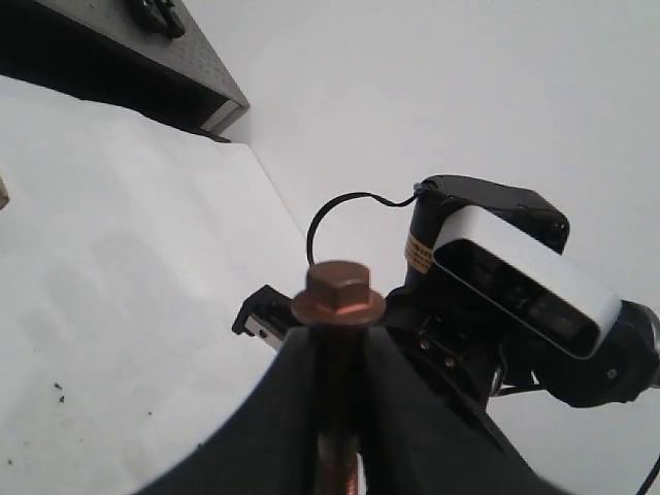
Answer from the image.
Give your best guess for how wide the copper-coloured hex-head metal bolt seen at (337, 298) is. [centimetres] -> 1.6
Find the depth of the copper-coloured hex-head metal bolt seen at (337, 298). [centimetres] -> 9.9
